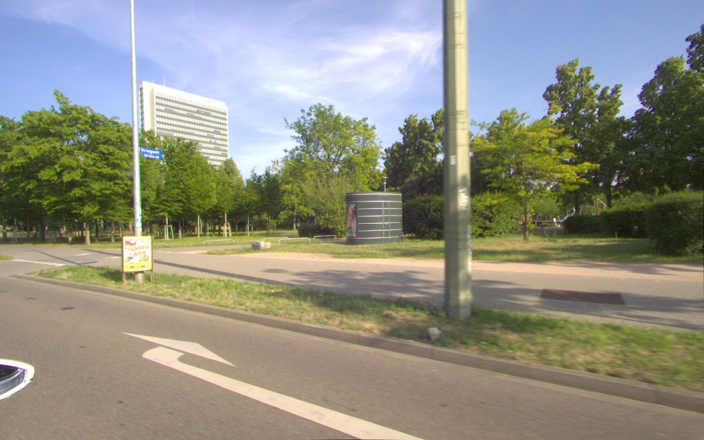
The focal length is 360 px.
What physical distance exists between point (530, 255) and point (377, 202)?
26.9ft

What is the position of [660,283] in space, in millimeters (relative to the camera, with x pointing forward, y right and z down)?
(7387, 6323, 1122)

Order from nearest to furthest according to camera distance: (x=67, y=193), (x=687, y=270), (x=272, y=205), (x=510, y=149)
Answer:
(x=687, y=270) → (x=510, y=149) → (x=67, y=193) → (x=272, y=205)

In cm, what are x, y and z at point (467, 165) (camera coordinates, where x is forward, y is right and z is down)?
(533, 170, -87)

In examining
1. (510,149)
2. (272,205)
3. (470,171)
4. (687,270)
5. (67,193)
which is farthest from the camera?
(272,205)

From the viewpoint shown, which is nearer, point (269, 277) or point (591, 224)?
point (269, 277)

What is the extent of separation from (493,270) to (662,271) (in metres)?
4.05

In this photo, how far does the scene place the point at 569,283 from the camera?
7.59 m

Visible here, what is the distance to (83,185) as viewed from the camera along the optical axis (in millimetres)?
25279

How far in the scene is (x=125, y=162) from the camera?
24.8m

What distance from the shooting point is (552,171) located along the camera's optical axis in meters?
17.1

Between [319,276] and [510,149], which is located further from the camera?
[510,149]

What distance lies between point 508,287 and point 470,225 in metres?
2.80

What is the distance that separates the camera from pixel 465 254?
210 inches

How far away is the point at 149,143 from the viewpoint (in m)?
27.9

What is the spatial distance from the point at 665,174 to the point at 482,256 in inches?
955

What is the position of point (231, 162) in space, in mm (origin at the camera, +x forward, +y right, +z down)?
(68324, -23029, -11682)

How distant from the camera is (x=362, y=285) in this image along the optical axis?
8.10m

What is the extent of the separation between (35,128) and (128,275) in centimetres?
2188

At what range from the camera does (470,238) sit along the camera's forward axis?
17.7 ft

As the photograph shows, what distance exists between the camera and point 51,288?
893 cm

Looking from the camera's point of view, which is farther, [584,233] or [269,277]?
[584,233]

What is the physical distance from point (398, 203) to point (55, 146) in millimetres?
22169
